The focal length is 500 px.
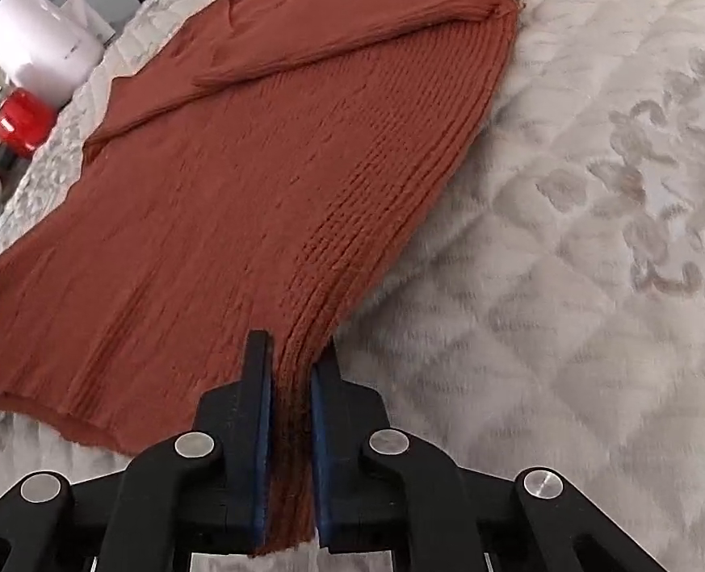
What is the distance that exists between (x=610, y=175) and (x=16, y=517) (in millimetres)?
169

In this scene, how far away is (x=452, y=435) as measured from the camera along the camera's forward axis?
0.422 ft

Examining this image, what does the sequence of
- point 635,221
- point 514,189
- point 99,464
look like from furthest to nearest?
1. point 99,464
2. point 514,189
3. point 635,221

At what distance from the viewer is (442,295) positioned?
15.1 centimetres

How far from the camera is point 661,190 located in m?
0.127

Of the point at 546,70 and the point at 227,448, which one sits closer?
the point at 227,448

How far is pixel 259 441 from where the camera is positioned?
84 millimetres

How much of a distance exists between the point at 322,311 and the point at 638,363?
84mm

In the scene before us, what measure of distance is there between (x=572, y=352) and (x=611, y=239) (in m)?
0.035

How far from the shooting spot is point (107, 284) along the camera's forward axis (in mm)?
203

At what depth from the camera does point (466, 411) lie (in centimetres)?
13.0

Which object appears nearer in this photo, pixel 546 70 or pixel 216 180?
pixel 546 70

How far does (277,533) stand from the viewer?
111 mm

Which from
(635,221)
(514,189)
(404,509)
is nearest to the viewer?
(404,509)

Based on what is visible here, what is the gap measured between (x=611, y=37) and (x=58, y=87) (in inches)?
26.41

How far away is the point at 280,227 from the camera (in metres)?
0.166

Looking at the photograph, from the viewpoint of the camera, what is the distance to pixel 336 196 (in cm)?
16.2

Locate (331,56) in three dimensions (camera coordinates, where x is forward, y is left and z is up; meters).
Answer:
(0.223, 0.008, 0.111)

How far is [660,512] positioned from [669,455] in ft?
0.045

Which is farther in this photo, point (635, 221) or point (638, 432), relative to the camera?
point (635, 221)

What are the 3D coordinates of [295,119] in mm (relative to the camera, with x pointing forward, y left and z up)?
(206, 24, 72)

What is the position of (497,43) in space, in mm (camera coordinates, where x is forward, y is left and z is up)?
(180, -62, 96)

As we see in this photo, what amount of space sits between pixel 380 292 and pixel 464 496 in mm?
99
